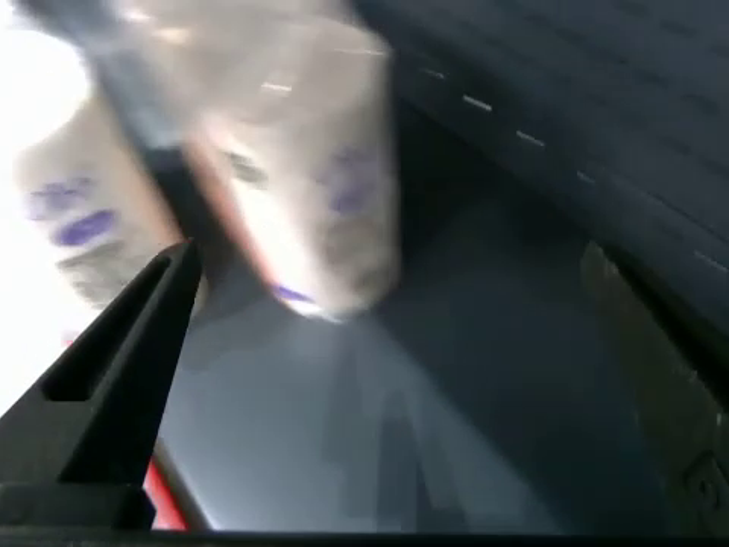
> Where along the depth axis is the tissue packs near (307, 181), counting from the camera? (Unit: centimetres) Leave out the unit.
20.6
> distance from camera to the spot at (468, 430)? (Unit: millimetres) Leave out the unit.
256
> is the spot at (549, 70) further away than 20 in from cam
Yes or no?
No
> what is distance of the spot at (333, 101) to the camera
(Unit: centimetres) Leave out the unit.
19.9
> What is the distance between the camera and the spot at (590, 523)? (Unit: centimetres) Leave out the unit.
23.5
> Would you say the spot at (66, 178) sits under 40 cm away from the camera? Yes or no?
Yes
